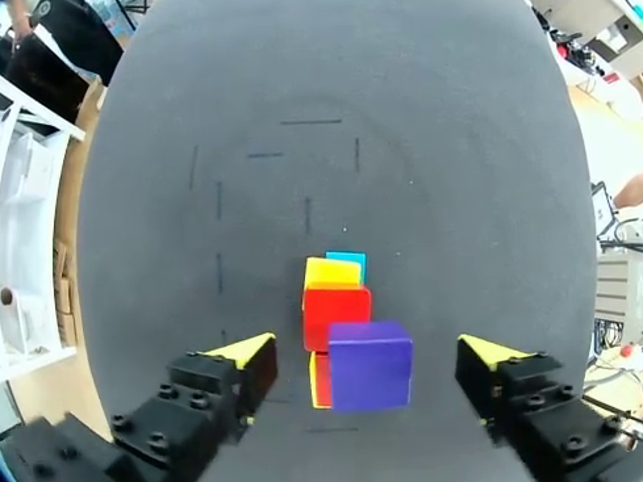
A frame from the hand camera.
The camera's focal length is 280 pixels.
The camera sees the point at [324, 188] at a depth of 25 cm.
The point at [379, 357] lies at roughly 9 cm from the camera.
Along the viewing axis, the point at [187, 339] lies beyond the point at [225, 374] by 16 cm.
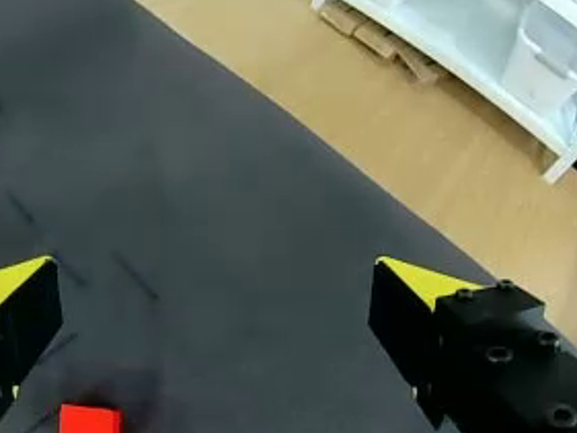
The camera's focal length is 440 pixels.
The camera sees the point at [210, 331] at a depth of 28 cm.
The point at [130, 222] lies at roughly 30 cm from the camera.
Along the viewing axis, the point at [274, 259] lies beyond the point at [167, 399] by 5 cm.
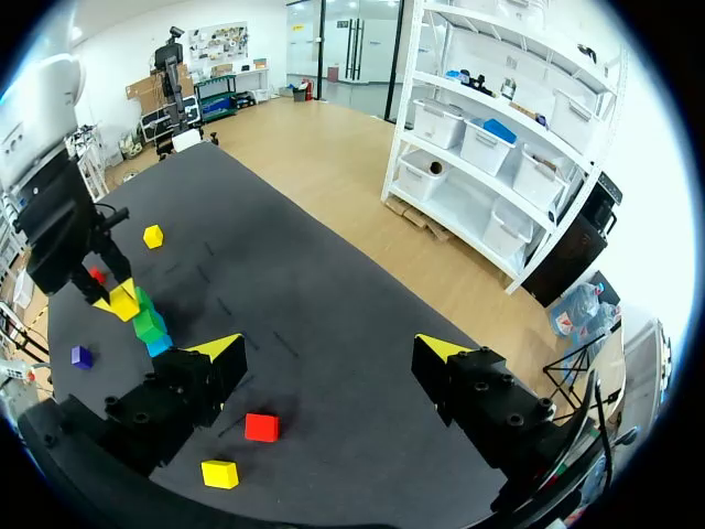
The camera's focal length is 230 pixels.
The camera sees the point at [273, 311] at a depth of 30 cm.
The point at [344, 266] lies at roughly 36 cm from the camera.
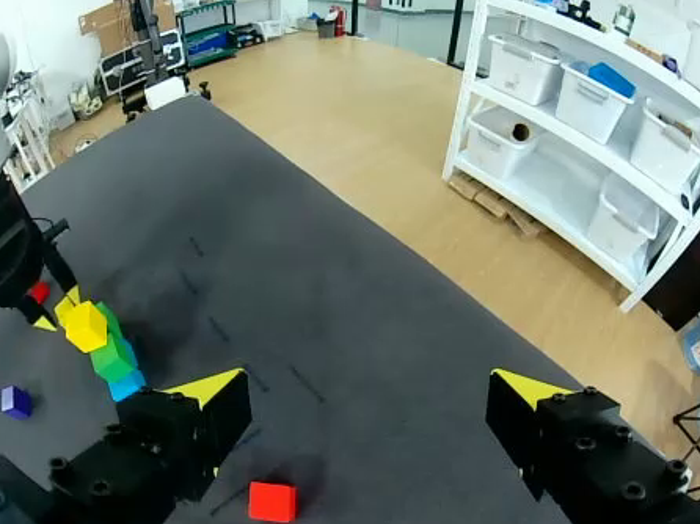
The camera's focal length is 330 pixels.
The camera sees the point at [487, 248] at a depth of 132 cm.
The point at [503, 204] lies at roughly 142 cm from the camera.
